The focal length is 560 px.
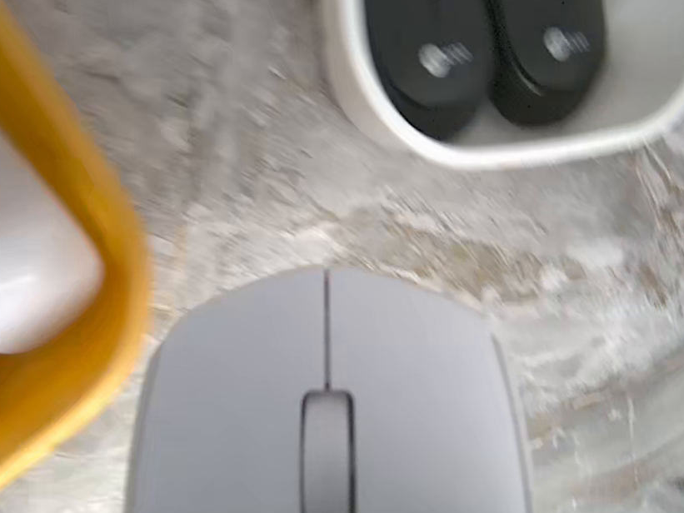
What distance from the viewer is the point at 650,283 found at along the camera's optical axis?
31.4 centimetres

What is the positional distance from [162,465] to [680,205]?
1.076 feet

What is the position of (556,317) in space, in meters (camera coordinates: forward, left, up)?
(0.296, -0.114, -0.031)

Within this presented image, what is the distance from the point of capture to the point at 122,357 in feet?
0.574

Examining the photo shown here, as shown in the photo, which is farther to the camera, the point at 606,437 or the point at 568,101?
the point at 606,437

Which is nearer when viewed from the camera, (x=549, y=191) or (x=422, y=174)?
(x=422, y=174)

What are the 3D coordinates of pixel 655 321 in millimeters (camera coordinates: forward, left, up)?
(317, -178, -35)

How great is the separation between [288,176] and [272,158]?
1.0 cm

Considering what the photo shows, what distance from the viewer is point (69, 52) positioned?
0.221 meters

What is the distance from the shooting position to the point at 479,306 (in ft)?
0.922

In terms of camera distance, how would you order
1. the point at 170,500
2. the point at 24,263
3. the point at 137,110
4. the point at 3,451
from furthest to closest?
the point at 137,110, the point at 24,263, the point at 3,451, the point at 170,500

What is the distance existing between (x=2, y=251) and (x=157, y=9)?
10.7 centimetres

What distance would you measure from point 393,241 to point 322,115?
63 millimetres

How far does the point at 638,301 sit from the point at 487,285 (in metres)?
0.097

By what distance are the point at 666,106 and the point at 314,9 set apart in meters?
0.157

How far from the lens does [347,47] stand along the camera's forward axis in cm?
20.5

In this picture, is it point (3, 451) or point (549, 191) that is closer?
point (3, 451)

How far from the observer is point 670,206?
1.030ft

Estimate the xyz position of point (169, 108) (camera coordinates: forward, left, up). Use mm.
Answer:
(233, 71, 56)

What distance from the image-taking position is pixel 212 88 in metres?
0.238

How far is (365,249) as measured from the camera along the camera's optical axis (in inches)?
10.30

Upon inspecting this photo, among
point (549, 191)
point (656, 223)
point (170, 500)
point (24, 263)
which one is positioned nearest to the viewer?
point (170, 500)

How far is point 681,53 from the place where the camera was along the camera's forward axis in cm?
25.1
